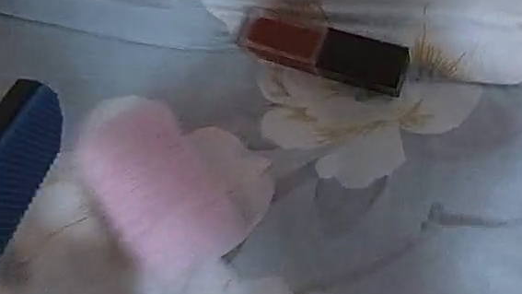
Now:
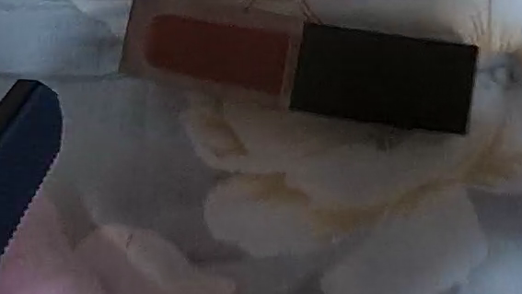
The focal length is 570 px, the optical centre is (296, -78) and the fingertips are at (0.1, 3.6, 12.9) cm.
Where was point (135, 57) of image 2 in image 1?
[243, 37]
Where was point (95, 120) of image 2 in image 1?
[208, 72]
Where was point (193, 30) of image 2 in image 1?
[274, 26]
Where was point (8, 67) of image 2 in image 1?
[157, 41]
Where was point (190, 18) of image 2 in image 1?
[273, 20]
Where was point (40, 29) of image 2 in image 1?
[183, 21]
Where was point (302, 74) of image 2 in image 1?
[322, 56]
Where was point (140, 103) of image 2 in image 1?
[236, 64]
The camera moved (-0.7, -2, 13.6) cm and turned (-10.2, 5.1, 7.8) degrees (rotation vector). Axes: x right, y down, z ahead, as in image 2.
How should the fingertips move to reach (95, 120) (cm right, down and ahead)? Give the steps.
Match in image 1: (208, 72)
Lens distortion: large, but it has little effect on this depth
Without the rotation = (208, 72) rotated by (10.2, -5.1, -7.8) degrees = (173, -17)
Shift in y = -17 − 120 = -137 px
Pixels from centre = -17 − (-78) = 61 px
Depth = (focal length × move down − pixels from centre × move ahead) ÷ shift = (570 × (-2) − 61 × 13.6) ÷ (-137) = (-1140 − 829.6) ÷ (-137) = -1969.6 ÷ (-137) = 14.4 cm
Right of the camera ≈ -5.6 cm
Down from the camera ≈ 5.5 cm
Offset = (right, down, depth) − fingertips = (-5.6, 5.5, 14.4) − (0.1, 3.6, 12.9) = (-5.7, 1.9, 1.5) cm
Between the fingers? no
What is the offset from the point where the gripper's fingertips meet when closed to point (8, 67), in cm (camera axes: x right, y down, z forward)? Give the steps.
Match in image 1: (157, 41)
Lens distortion: too large to triangulate
Depth by eye ≈ 14.8 cm
Right of the camera ≈ -8.4 cm
Down from the camera ≈ 4.3 cm
Offset = (right, down, depth) − fingertips = (-8.4, 4.3, 14.8) − (0.1, 3.6, 12.9) = (-8.5, 0.7, 1.9) cm
Between the fingers? no
